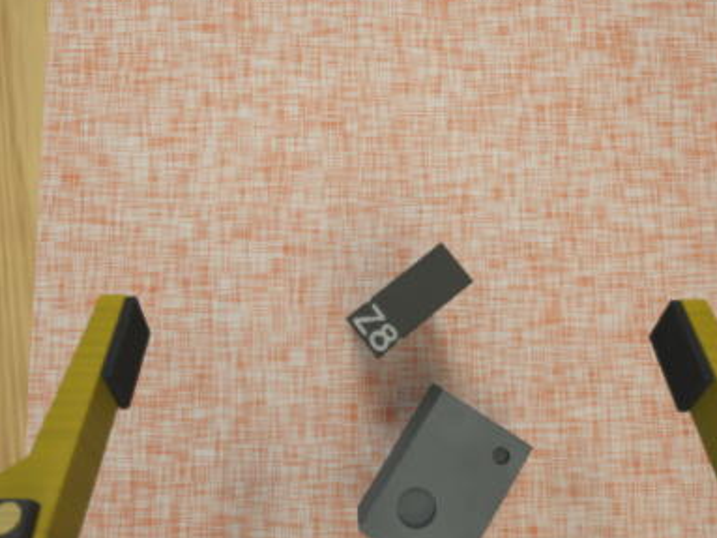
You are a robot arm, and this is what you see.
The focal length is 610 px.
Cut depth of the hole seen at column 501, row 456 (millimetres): 5 millimetres
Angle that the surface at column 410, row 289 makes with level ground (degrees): 0°
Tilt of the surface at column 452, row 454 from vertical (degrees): 90°
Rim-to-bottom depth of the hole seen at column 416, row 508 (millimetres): 6 millimetres
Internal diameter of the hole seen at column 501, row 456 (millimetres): 7 millimetres
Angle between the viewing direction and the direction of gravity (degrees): 6°
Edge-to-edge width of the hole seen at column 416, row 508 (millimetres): 15 millimetres
